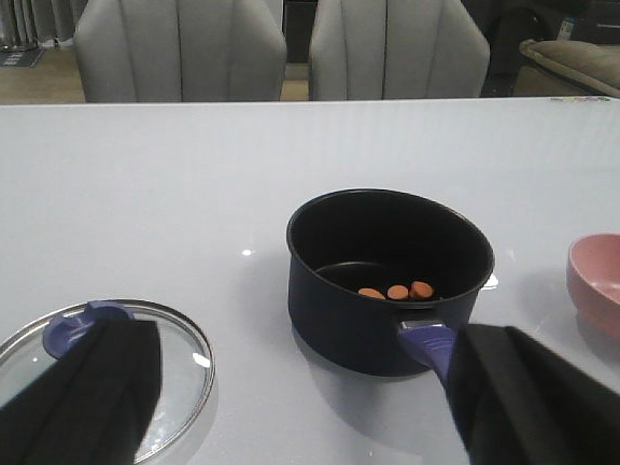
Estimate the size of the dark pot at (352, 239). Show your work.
Real size ≈ 15.1 cm
Edges: (290, 281), (484, 284)
Size in pixels = √((484 − 290)² + (284 − 281)²) = 194 px
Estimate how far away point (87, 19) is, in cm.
111.4
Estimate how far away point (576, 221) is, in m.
0.65
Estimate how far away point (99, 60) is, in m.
1.13
